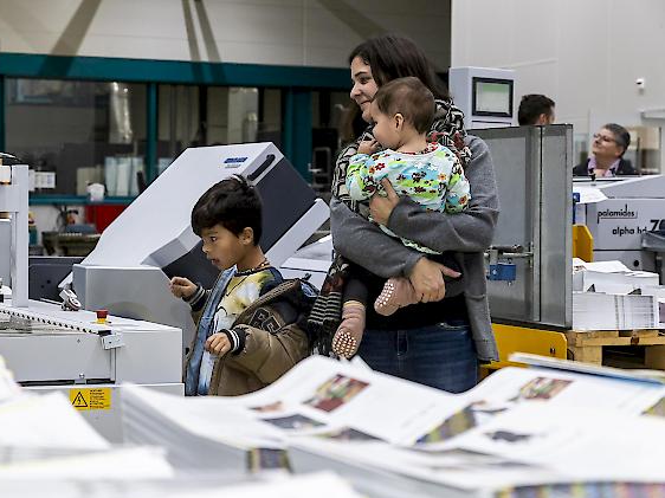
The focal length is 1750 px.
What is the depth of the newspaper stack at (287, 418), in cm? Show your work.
Opposite edges: (123, 440), (442, 391)
Real size ≈ 28.0 cm
Size in the image = √((442 - 123)² + (440 - 391)²) = 323 px
Distance from the camera = focal length · real size / size in the image = 1750 · 28.0 / 323 = 151.7 cm
